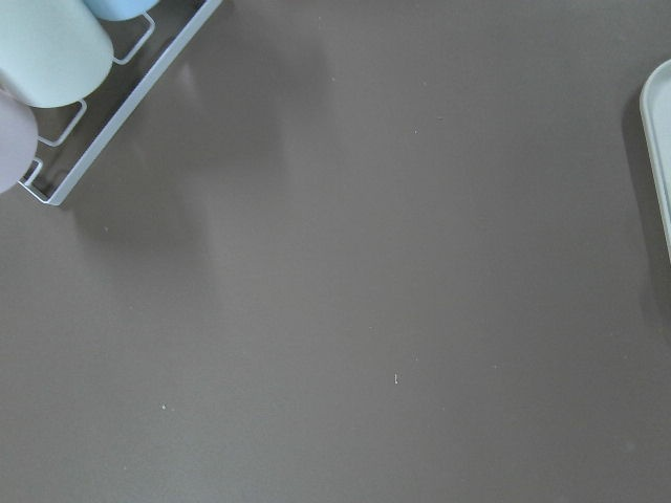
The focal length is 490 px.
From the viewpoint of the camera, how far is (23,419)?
0.402 m

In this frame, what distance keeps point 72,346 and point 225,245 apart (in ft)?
0.500

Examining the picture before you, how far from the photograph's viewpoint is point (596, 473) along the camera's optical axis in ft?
1.191

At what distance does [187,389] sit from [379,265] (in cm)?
18.3

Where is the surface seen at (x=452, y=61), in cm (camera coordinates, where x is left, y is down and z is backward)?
(-9.3, -15.4, -38.9)

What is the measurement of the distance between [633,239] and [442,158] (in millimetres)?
157

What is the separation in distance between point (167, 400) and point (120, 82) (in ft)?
0.877

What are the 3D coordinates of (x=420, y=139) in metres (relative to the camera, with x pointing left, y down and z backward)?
(-0.067, -0.091, -0.388)

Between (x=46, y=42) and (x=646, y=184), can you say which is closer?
(x=46, y=42)

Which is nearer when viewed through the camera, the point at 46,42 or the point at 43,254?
the point at 46,42

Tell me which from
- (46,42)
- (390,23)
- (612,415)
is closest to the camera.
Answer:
(46,42)

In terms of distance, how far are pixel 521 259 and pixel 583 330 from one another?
7.0cm

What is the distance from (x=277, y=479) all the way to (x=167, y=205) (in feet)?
0.776

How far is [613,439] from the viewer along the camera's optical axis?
36.3 cm

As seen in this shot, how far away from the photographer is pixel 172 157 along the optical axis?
0.404 m

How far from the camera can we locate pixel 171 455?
0.390 meters

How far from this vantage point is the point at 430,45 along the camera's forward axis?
39.1 centimetres

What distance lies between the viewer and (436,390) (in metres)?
0.376

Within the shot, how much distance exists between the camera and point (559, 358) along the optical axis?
37.0 cm

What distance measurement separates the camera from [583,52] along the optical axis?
14.99 inches

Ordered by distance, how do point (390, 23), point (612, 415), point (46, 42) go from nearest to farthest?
point (46, 42), point (612, 415), point (390, 23)

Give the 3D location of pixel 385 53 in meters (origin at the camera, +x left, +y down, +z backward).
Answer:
(-0.040, -0.162, -0.394)

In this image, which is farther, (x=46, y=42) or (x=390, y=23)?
(x=390, y=23)
